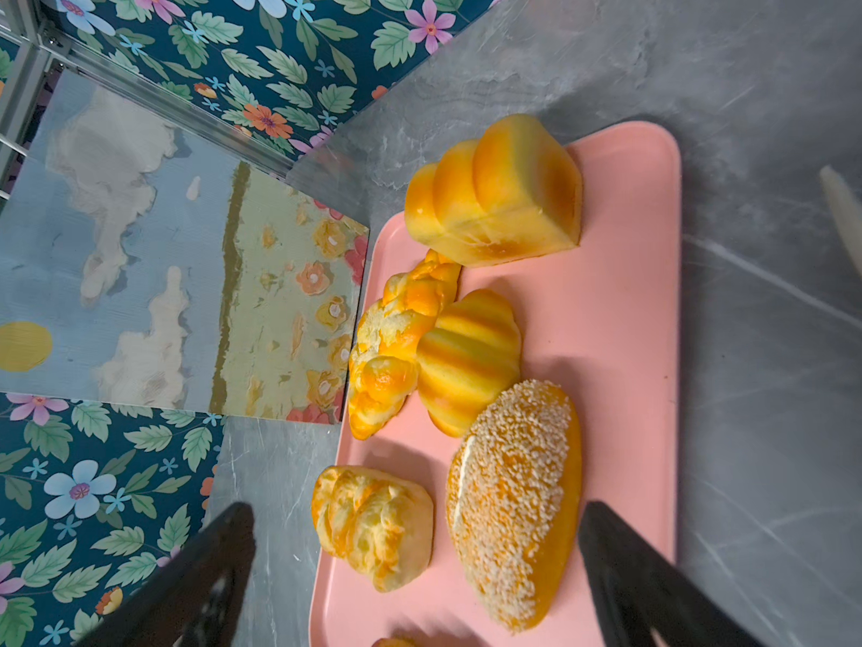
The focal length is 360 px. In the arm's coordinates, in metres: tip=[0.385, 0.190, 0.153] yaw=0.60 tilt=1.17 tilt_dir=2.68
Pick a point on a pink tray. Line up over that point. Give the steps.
Pink tray: at (593, 297)
Spot straight below the gripper: (622, 512)
Offset right in the picture ≈ 0.013 m, after correcting for the viewing angle (in raw pixels, the point is left of the landing spot)
Offset up in the picture ≈ 0.102 m
Picture right, in the arm's axes = (cos(yaw), sin(yaw)) = (cos(0.60), sin(0.60)) = (0.825, 0.565)
Picture up, in the arm's axes = (-sin(yaw), cos(yaw)) = (-0.565, 0.825)
Move = offset right × picture right + offset up × picture up = 0.013 × (0.825, 0.565) + 0.102 × (-0.565, 0.825) = (-0.047, 0.091) m
New position = tip + move = (0.385, 0.190) + (-0.047, 0.091) = (0.338, 0.281) m
Distance to move = √((-0.047)² + 0.091²) = 0.102 m
Lined up already (within 0.02 m)? 0.102 ≥ 0.02, so no
